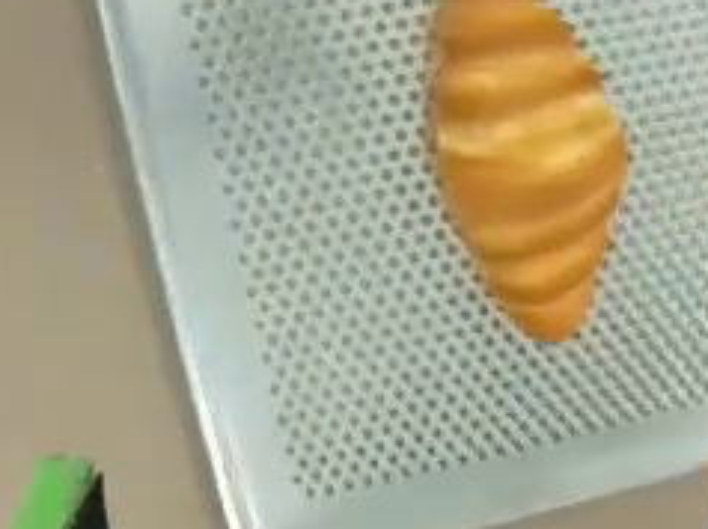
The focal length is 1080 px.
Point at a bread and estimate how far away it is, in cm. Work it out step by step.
Pixel: (528, 135)
Opposite edges: (435, 151), (626, 151)
Span in the image = 626 − 435 = 191 px
Physical span ≈ 6.8 cm
Depth = focal length × physical span / span in the image = 1080 × 6.8 / 191 = 38.5 cm
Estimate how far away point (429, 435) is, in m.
0.44
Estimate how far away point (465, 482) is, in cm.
44.3
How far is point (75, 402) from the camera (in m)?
0.41
